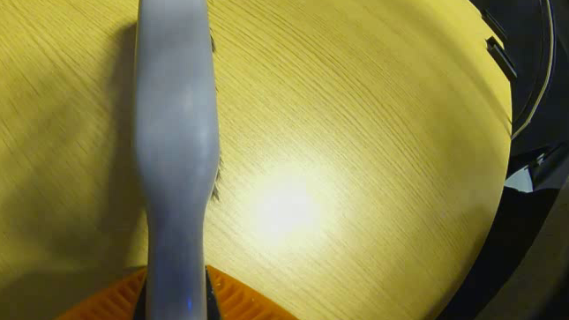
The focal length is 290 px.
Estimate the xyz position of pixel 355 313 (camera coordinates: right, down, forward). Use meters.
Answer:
(0.067, 0.127, 0.182)

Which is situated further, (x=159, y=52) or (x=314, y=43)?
(x=314, y=43)

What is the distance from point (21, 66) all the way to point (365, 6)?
0.33m

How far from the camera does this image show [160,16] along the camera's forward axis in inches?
4.15

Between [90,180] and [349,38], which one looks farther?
[349,38]

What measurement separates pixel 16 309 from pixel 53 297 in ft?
0.11

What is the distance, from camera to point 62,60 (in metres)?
0.13

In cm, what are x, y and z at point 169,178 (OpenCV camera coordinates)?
(-4.1, 0.8, 9.5)

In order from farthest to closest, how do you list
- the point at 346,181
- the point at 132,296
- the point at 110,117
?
the point at 346,181
the point at 110,117
the point at 132,296

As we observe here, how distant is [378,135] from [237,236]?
0.14 m

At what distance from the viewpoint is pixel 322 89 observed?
0.20m

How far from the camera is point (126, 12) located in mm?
156

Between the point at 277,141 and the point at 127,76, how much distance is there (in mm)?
106

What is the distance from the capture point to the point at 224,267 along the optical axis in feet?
0.49

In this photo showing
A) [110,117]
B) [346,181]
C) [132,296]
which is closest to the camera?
[132,296]

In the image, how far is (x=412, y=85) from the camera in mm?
250

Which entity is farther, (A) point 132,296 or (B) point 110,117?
(B) point 110,117

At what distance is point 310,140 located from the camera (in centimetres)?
18.7

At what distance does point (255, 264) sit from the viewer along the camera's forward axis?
0.16m

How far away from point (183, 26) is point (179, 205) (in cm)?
8.9

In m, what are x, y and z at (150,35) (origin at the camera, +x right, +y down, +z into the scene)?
(-0.055, -0.063, 0.103)

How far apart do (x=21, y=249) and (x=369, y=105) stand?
0.871 ft

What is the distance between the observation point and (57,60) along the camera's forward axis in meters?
0.13
